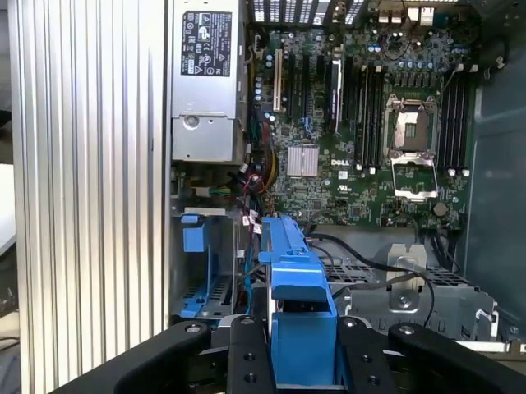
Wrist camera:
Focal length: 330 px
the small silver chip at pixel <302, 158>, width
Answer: 0.04m
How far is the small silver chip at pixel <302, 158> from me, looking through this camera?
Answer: 0.48m
